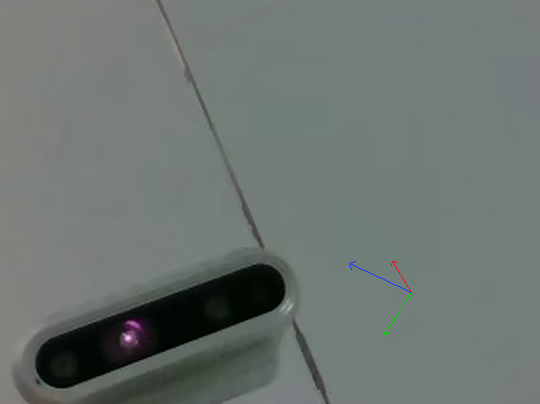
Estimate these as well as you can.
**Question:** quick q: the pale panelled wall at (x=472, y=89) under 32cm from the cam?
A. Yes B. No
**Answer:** B

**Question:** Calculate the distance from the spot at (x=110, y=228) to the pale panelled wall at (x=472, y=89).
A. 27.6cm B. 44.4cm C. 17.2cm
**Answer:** A

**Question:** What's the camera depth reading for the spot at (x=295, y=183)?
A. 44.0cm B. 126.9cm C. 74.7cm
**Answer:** C

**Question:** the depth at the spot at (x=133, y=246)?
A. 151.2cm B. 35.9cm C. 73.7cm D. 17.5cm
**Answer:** C

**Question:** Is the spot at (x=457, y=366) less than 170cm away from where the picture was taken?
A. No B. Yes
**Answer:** B

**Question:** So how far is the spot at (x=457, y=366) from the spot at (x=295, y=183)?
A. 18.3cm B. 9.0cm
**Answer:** A

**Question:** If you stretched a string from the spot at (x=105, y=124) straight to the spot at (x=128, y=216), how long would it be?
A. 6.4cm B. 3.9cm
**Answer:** A

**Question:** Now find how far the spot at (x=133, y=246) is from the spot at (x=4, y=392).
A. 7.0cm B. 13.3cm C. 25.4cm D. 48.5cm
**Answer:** B

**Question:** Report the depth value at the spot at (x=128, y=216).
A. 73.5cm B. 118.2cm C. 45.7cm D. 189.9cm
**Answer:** A

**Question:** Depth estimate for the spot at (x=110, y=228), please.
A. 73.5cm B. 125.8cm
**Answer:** A

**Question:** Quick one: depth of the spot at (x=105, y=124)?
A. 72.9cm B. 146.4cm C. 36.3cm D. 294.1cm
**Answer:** A

